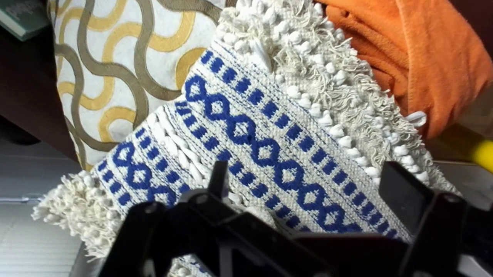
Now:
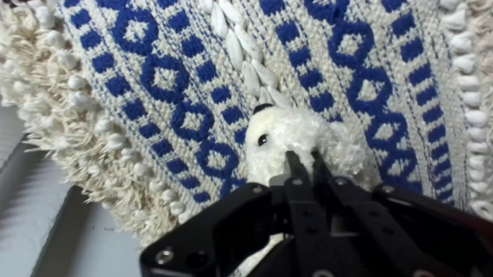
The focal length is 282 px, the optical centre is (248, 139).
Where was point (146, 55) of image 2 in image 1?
[147, 188]
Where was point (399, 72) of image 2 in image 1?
[304, 159]
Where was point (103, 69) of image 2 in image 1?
[125, 202]
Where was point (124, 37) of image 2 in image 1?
[134, 181]
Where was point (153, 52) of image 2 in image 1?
[151, 185]
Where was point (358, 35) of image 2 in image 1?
[268, 146]
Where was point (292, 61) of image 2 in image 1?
[232, 172]
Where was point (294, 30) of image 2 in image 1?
[227, 154]
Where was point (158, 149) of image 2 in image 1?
hidden
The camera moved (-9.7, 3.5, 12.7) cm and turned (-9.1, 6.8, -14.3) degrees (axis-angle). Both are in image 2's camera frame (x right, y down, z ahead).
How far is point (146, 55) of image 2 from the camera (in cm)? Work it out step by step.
Match in image 1: (147, 188)
Lens distortion: small
With the camera's turn undone = (147, 188) rotated by (9.1, -6.8, 14.3) degrees = (105, 113)
Parallax in y = 113 - 55 = 58 px
Pixels from centre = 113 - 139 = -26 px
Depth = (focal length × move down - pixels from centre × move ahead) / parallax = (282 × 3.5 - (-26) × 12.7) / 58 = (987 - (-330.2)) / 58 = 1317.2 / 58 = 22.7 cm
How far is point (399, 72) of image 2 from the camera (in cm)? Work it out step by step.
Match in image 1: (304, 159)
Lens distortion: small
With the camera's turn undone = (304, 159) rotated by (9.1, -6.8, 14.3) degrees = (269, 123)
Parallax in x = 269 - 399 = -130 px
Pixels from centre = 269 - 248 = 21 px
Depth = (focal length × move right - pixels from centre × move ahead) / parallax = (282 × (-9.7) - 21 × 12.7) / (-130) = (-2735.4 - 266.7) / (-130) = -3002.1 / (-130) = 23.1 cm
